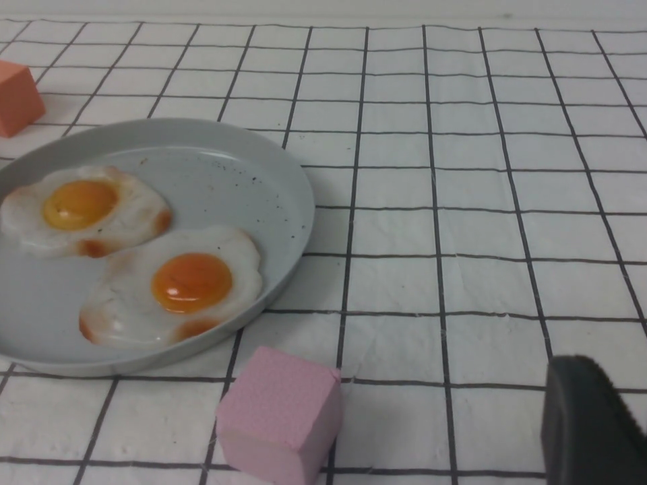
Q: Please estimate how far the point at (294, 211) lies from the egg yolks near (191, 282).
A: Around 7.6 centimetres.
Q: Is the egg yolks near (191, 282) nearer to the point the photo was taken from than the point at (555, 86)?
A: Yes.
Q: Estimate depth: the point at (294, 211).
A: Around 34.7 centimetres.
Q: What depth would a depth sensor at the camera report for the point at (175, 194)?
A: Around 36.5 centimetres.
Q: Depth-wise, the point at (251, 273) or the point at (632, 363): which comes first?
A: The point at (632, 363).
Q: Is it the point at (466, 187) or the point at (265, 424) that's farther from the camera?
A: The point at (466, 187).
